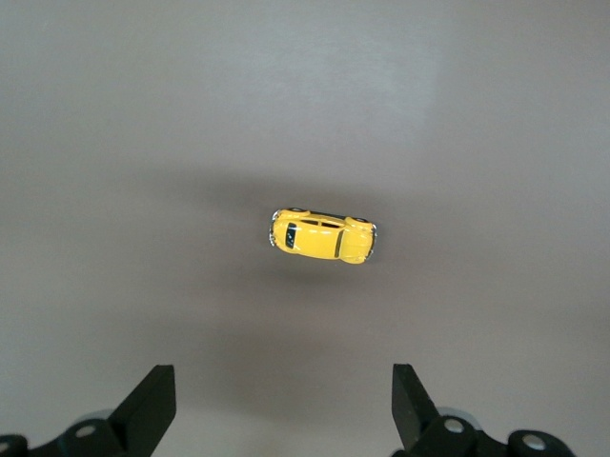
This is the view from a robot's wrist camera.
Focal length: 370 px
sensor-to-spot at pixel 410,29 distance (centimetres)	34.9
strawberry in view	no
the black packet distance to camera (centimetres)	not in view
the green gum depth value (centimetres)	not in this picture
